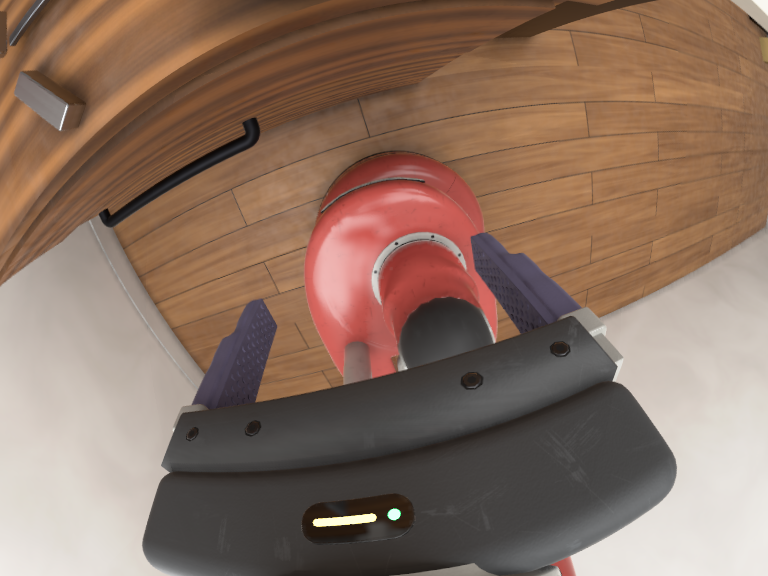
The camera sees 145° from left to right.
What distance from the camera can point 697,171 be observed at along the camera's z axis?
2.812 ft

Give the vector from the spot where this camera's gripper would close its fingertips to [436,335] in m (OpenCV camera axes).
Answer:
(0.064, 0.053, 0.164)

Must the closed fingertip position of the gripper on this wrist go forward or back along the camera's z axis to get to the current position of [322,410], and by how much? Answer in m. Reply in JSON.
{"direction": "back", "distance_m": 0.091}

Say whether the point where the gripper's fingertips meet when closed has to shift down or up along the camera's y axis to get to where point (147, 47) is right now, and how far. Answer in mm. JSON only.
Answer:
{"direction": "up", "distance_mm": 142}

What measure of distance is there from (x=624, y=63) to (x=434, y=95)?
81.0 centimetres

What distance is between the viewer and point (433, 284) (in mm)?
400

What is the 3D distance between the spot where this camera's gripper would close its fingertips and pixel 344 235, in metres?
0.33

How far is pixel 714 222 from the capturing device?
1012 mm

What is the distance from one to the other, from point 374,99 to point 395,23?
2.168 feet

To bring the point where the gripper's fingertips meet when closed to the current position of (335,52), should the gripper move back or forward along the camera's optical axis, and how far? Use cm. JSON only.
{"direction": "forward", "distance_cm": 4.5}

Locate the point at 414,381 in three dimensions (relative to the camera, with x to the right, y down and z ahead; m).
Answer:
(0.006, 0.020, 0.062)

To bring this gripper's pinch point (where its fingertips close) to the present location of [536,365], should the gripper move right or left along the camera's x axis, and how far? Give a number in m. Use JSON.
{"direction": "right", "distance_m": 0.040}

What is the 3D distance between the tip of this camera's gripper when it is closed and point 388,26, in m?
0.19

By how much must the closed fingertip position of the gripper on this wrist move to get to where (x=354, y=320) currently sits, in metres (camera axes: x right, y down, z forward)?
(-0.046, 0.062, 0.398)

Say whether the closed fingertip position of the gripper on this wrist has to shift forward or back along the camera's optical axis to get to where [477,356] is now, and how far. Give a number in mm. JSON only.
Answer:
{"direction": "back", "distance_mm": 90}

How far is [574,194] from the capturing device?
0.91 meters

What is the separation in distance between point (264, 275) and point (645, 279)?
1.75 m

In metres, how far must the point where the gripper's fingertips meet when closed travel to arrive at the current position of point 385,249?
0.34

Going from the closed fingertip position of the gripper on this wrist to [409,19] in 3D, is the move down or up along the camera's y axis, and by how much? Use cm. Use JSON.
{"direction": "up", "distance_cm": 18.7}

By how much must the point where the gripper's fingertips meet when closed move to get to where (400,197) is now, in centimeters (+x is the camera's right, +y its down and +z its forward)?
(3.4, -13.6, 29.7)
